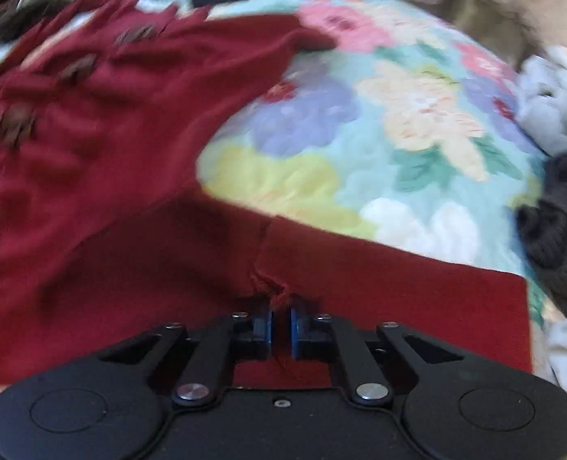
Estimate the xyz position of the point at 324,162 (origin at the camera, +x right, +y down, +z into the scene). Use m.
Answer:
(0.029, -0.047, 0.208)

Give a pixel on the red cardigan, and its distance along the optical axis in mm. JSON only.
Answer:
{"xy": [122, 155], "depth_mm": 173}

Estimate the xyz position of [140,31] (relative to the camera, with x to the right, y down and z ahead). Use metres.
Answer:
(-0.146, -0.205, 0.238)

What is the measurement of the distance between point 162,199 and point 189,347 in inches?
4.01

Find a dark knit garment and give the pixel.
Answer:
(559,237)

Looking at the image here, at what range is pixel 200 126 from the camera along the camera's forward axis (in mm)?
195

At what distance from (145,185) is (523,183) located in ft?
1.085

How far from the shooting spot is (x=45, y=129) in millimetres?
180

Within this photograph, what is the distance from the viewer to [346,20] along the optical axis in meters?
0.352

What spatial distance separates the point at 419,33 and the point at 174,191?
46.5 cm

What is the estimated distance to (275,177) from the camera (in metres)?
0.197

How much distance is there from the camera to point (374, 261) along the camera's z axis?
5.70 inches

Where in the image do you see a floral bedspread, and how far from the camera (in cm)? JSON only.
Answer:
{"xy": [388, 135], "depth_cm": 23.2}

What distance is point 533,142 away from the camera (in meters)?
0.283

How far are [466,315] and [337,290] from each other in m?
0.073

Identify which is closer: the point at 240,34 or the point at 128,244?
the point at 128,244

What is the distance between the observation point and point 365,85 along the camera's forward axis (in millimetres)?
265

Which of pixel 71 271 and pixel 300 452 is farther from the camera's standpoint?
pixel 71 271

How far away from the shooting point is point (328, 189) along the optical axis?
0.197 meters
